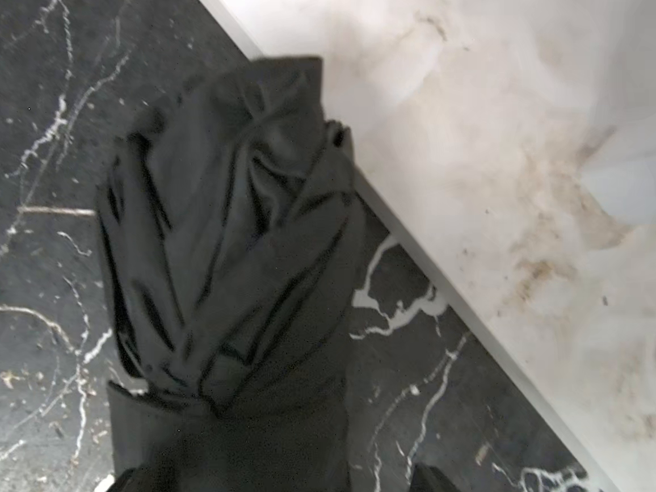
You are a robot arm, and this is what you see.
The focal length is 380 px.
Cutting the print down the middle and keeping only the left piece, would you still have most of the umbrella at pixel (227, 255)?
Yes
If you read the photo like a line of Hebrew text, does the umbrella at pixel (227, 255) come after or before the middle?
After
